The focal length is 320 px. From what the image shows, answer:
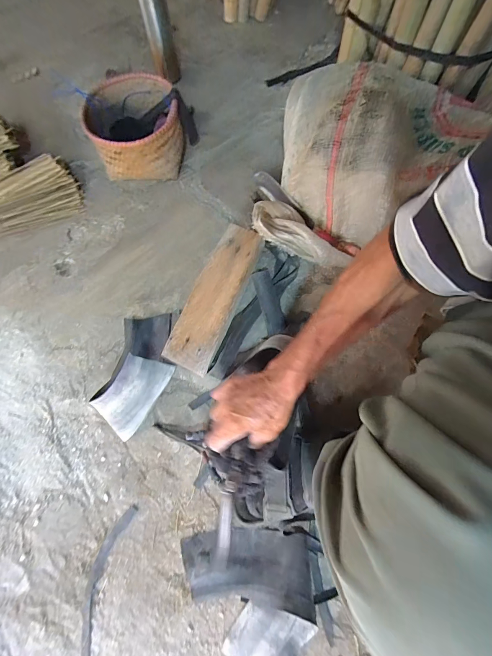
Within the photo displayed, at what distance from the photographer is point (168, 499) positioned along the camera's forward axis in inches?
21.56

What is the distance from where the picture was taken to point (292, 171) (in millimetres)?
660

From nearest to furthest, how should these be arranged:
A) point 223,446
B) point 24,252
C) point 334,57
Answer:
1. point 223,446
2. point 24,252
3. point 334,57

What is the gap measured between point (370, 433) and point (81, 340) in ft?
2.057

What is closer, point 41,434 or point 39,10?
point 41,434

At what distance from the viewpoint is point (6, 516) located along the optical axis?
56.4 centimetres

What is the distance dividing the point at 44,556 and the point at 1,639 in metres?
0.120

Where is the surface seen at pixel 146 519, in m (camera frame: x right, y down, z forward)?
(-0.170, 0.326, 0.541)

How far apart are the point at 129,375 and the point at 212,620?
1.309 feet

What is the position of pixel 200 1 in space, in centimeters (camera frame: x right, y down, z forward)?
(-14.8, -106.4, 102.2)

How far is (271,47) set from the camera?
0.911m

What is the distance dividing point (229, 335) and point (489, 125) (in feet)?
1.952

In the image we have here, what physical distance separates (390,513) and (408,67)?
868mm

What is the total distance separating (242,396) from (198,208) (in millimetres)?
506

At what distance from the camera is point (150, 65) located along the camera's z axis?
91.1 centimetres

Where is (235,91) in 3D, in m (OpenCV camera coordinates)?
(-0.031, -0.672, 0.892)

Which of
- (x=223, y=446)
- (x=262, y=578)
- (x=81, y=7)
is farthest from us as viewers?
(x=81, y=7)

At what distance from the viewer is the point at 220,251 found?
0.634m

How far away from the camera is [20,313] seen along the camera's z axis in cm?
66.0

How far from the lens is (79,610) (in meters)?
0.507

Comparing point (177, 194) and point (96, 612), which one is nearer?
point (96, 612)

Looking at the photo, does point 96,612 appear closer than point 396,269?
No

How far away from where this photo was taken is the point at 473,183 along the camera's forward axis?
228 millimetres
